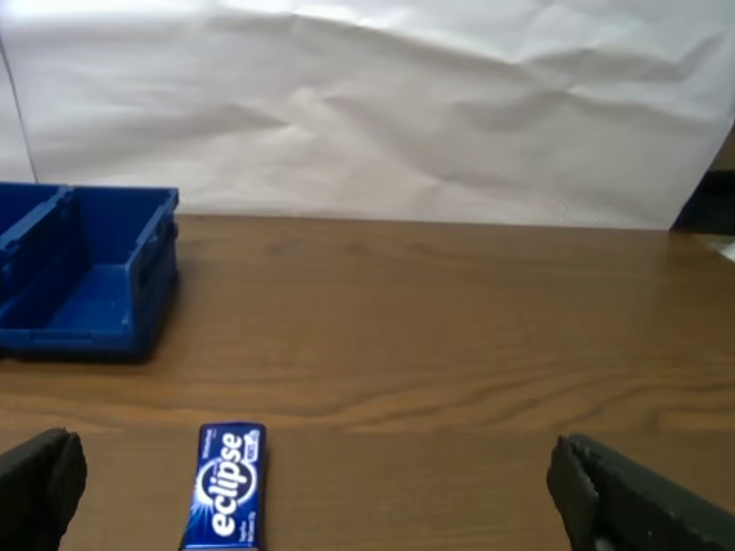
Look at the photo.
**Question:** In the camera's view, which way, left or right, should the blue pack be pushed to move it toward the gripper?
**Answer:** right

**Question:** Which side of the gripper, from the camera's view, would a correct description put the blue pack on, right or left?
**Answer:** left

